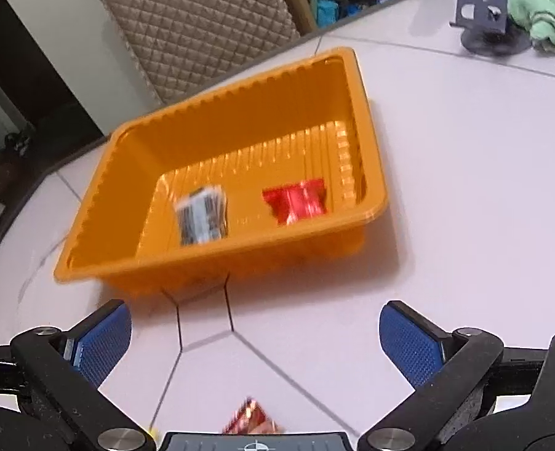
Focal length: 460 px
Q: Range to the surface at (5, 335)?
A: Around 43.9 centimeters.
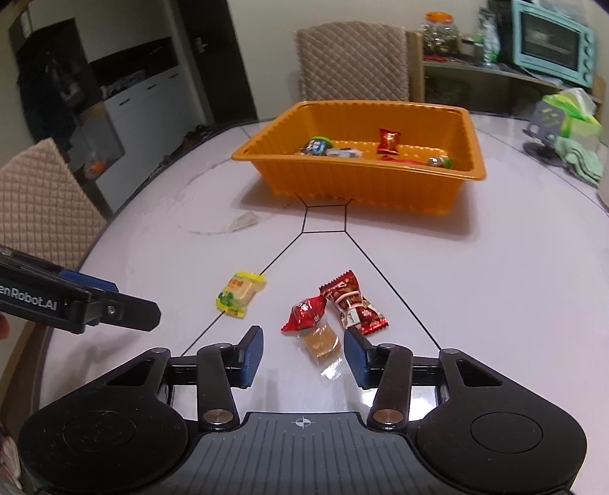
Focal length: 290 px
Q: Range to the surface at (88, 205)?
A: Around 79.8 centimeters.
